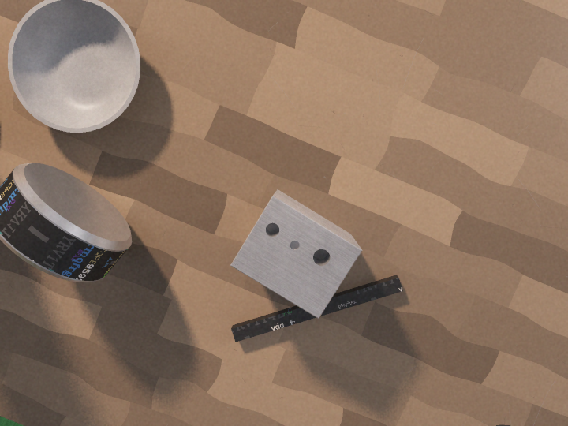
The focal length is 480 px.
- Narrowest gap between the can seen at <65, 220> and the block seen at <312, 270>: 0.072 m
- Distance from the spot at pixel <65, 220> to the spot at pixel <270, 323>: 0.159 m
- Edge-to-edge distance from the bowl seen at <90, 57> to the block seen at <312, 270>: 0.115 m
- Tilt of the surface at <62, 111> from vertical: 43 deg
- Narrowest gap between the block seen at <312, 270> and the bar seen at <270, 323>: 0.007 m
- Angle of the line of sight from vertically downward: 6 deg
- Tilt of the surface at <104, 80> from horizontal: 0 deg
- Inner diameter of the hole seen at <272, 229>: 0.008 m
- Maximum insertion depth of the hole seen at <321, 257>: 0.020 m
